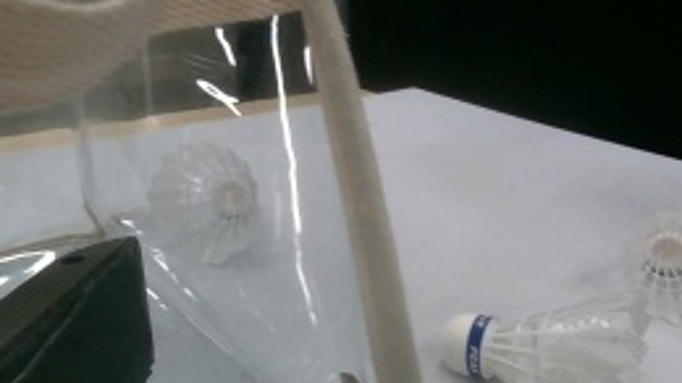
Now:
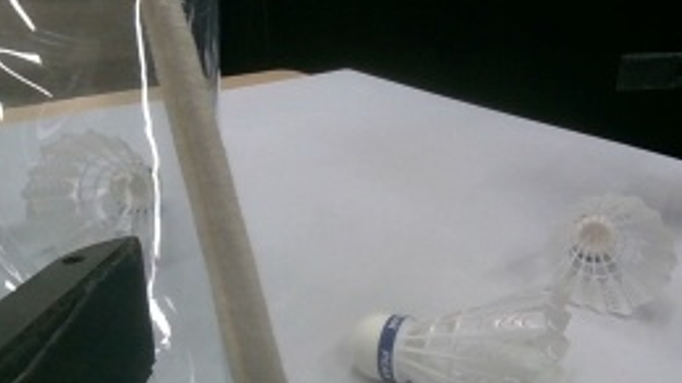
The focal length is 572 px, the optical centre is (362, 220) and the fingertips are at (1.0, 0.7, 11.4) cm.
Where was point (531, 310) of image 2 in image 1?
[616, 311]
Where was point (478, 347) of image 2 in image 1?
[564, 344]
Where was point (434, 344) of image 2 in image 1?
[520, 342]
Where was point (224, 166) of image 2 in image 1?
[374, 169]
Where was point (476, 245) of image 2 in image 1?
[549, 257]
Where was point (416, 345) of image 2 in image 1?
[504, 342]
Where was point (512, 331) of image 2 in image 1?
[597, 330]
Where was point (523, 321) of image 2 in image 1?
[608, 320]
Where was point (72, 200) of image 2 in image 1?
[182, 204]
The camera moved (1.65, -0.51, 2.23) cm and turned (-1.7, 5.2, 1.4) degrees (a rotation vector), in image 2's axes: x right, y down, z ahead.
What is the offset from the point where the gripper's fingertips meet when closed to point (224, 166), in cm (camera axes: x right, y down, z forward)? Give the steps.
Same point in image 1: (374, 169)
Lens distortion: small
Without the rotation = (374, 169) rotated by (1.7, -5.2, -1.4) degrees = (321, 152)
Disparity in x = 321 − 224 = 97 px
Pixels from centre = 321 − 362 = -41 px
Depth = (focal length × move right − pixels from centre × move ahead) ÷ disparity = (572 × 1.65 − (-41) × 2.23) ÷ 97 = (943.8 − (-91.43)) ÷ 97 = 1035.23 ÷ 97 = 10.7 cm
Right of the camera = (x − centre x) × depth ÷ focal length = (224 − 362) × 10.7 ÷ 572 = -2.6 cm
Down from the camera = (y − centre y) × depth ÷ focal length = (166 − 220) × 10.7 ÷ 572 = -1.0 cm
From the fingertips = (right, down, depth) − fingertips = (-2.6, -1.0, 10.7) − (1.0, 0.7, 11.4) = (-3.6, -1.7, -0.7) cm
Between the fingers? no
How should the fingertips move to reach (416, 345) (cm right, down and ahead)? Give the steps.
Same point in image 1: (504, 342)
Lens distortion: small
Without the rotation = (504, 342) rotated by (1.7, -5.2, -1.4) degrees = (452, 320)
Disparity in x = 452 − 416 = 36 px
Pixels from centre = 452 − 362 = 90 px
Depth = (focal length × move right − pixels from centre × move ahead) ÷ disparity = (572 × 1.65 − 90 × 2.23) ÷ 36 = (943.8 − 200.7) ÷ 36 = 743.1 ÷ 36 = 20.6 cm
Right of the camera = (x − centre x) × depth ÷ focal length = (416 − 362) × 20.6 ÷ 572 = 1.9 cm
Down from the camera = (y − centre y) × depth ÷ focal length = (345 − 220) × 20.6 ÷ 572 = 4.5 cm
From the fingertips = (right, down, depth) − fingertips = (1.9, 4.5, 20.6) − (1.0, 0.7, 11.4) = (0.9, 3.8, 9.2) cm
Between the fingers? no
